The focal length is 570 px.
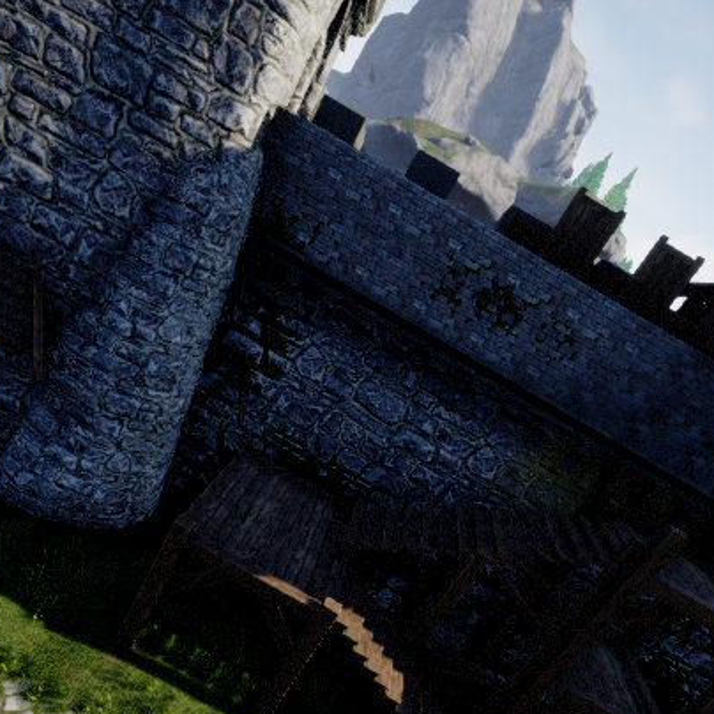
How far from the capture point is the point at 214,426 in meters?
14.9

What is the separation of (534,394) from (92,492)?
10.3 meters

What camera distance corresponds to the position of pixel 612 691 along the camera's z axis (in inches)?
475

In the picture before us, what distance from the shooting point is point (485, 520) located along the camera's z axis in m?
12.4

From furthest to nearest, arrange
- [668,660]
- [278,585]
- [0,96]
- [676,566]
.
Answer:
[668,660]
[676,566]
[0,96]
[278,585]

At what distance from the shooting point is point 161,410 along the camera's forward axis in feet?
40.8

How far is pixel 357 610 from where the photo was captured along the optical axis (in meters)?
10.6

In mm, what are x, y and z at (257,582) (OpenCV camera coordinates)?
(-1752, 3977, 9467)

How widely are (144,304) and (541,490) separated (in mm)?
10341

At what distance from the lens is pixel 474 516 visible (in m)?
12.3

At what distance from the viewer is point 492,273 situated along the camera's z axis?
501 inches

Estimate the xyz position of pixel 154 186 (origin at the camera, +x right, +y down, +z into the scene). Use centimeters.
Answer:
(-399, -327, 1151)

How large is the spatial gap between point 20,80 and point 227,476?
27.5 ft

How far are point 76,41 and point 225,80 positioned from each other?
106 inches

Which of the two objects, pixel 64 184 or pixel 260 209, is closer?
pixel 64 184

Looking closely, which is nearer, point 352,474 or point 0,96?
point 0,96

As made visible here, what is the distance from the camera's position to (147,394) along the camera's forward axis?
1201 cm

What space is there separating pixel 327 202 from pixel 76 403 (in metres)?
7.01

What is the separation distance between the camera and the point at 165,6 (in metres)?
10.7

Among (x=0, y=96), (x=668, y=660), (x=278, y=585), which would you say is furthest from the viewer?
(x=668, y=660)

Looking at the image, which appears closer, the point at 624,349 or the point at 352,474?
the point at 624,349

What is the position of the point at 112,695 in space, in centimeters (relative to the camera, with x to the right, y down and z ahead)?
(-440, 610, 942)

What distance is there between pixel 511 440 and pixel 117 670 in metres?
9.97
